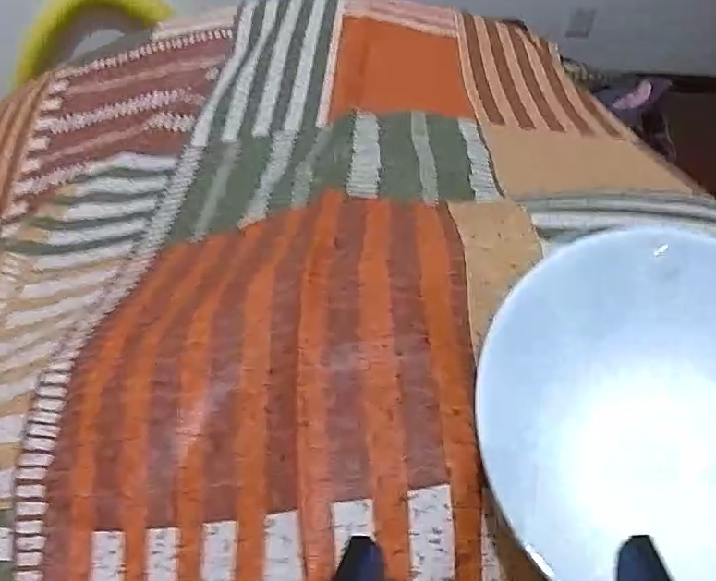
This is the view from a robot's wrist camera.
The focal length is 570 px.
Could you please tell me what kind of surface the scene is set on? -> A colourful patchwork-patterned cloth.
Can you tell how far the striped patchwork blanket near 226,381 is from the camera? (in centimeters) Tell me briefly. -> 19.9 centimetres, roughly.
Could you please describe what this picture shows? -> A pale, shiny round dish sits at the right on a patchwork cloth with orange, brown, green, tan and white stripes and blocks, with two dark gripper tips at the bottom edge and a yellow curved object in the background.
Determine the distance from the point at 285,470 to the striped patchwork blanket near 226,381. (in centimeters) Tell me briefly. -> roughly 4.4 centimetres
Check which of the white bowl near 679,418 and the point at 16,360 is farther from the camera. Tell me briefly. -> It's the point at 16,360.
